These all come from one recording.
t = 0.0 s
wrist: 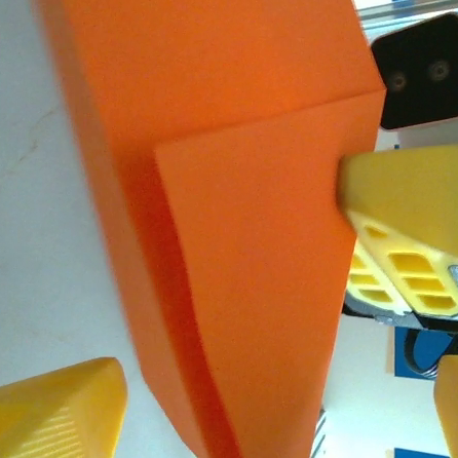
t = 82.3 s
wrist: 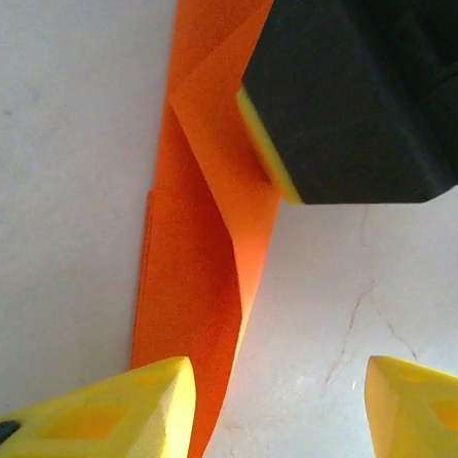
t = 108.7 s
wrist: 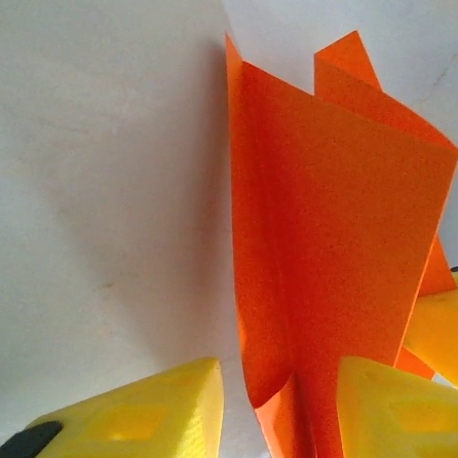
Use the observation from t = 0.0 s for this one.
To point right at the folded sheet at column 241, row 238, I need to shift 0.008 meters left and 0.035 meters up.
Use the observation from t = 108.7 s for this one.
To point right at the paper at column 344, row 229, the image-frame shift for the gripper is up.
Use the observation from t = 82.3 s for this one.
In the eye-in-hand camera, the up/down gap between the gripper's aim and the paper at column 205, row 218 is 0.017 meters up.
